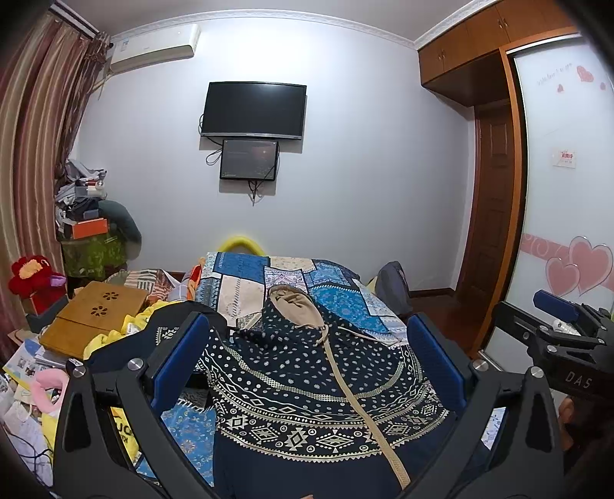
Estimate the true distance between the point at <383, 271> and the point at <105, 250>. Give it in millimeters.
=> about 2146 millimeters
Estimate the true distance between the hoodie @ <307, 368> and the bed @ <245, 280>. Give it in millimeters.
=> about 504 millimeters
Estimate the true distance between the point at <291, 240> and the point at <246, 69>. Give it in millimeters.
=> about 1416 millimeters
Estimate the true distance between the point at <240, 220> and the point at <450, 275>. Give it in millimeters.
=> about 2142 millimeters
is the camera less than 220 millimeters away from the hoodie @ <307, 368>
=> no
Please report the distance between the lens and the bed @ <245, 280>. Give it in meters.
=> about 0.879 meters
